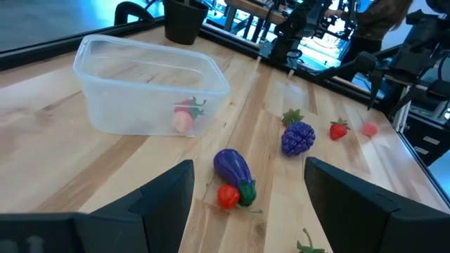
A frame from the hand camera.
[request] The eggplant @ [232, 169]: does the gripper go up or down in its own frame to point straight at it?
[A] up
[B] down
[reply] [B]
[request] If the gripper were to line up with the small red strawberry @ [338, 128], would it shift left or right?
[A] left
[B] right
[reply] [B]
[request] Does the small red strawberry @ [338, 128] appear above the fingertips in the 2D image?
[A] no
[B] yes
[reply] [B]
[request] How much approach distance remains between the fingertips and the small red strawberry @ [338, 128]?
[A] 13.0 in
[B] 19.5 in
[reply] [A]
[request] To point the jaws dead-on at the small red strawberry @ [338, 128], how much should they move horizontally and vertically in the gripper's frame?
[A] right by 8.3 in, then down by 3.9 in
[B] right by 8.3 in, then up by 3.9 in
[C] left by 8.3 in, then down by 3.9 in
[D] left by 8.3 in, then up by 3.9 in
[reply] [A]
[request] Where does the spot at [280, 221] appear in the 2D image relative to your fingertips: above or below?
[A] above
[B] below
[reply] [B]
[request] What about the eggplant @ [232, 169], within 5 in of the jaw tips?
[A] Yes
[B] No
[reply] [B]
